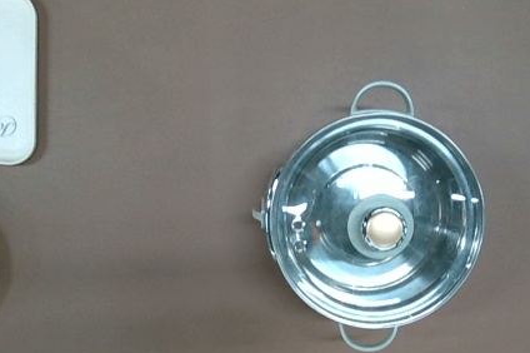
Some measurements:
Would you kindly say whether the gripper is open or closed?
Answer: The gripper isn't visible in the photo, so I can't tell whether it is open or closed.
i wonder if the pot near column 376, row 234 is wider than 20 cm
Answer: Yes
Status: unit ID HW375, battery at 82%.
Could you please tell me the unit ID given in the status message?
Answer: The unit ID is HW375.
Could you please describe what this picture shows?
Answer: A pot with a clear lid and a round knob sits on a plain brown surface, with part of a pale, rounded-corner object at the left edge.
Depth estimate for the pot near column 376, row 234, please. Measure in centimeters. A rough figure will do.
Answer: 49
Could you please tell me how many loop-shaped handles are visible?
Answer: There are two loop-shaped handles.
